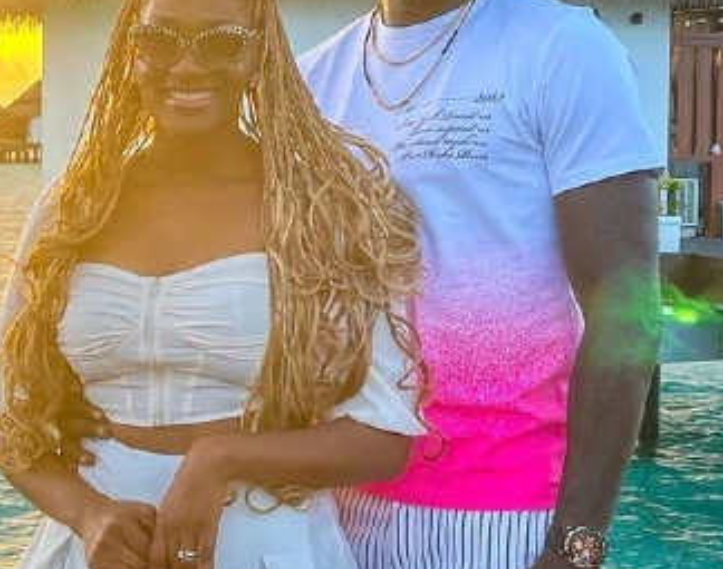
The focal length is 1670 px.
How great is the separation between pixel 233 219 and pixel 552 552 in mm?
568

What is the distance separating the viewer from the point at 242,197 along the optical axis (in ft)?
6.77

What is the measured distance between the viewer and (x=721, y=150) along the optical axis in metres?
13.5

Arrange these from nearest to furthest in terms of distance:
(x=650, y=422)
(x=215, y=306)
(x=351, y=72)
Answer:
1. (x=215, y=306)
2. (x=351, y=72)
3. (x=650, y=422)

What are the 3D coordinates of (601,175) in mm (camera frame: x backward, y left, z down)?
(-2072, -291, -133)

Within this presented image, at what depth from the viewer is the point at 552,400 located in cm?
220

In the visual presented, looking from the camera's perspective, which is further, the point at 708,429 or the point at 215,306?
the point at 708,429

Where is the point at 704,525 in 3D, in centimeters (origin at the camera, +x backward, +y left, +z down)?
(-1079, -216, 153)

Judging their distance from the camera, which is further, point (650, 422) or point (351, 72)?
point (650, 422)

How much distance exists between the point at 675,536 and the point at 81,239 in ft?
29.2

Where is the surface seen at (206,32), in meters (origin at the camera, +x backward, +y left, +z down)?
(-2.00, 0.19, -0.30)

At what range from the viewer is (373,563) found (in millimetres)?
2204

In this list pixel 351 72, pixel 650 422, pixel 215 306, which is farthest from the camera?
pixel 650 422

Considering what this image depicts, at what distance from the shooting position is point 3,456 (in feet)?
6.83

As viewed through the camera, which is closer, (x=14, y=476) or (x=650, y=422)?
(x=14, y=476)

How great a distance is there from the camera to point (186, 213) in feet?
6.79

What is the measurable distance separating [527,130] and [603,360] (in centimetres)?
30

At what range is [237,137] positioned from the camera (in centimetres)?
209

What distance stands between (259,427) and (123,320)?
209mm

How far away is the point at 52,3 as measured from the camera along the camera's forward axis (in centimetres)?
1427

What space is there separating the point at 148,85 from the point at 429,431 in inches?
21.9

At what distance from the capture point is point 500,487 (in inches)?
84.9

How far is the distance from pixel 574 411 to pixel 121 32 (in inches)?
29.0
